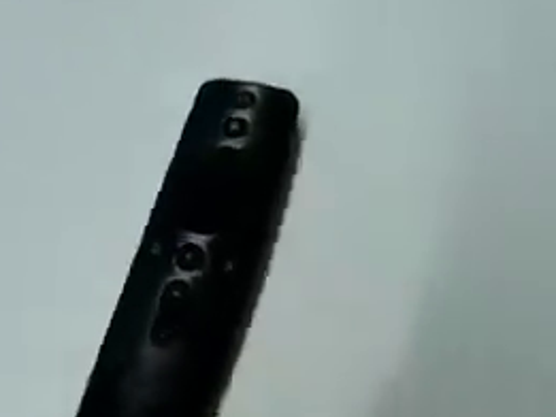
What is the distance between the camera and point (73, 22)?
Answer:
19.2 cm
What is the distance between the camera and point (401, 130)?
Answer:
16.7 cm
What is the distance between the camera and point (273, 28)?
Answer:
18.5 cm
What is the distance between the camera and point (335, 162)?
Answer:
16.2 cm
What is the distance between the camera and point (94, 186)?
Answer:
16.0 cm
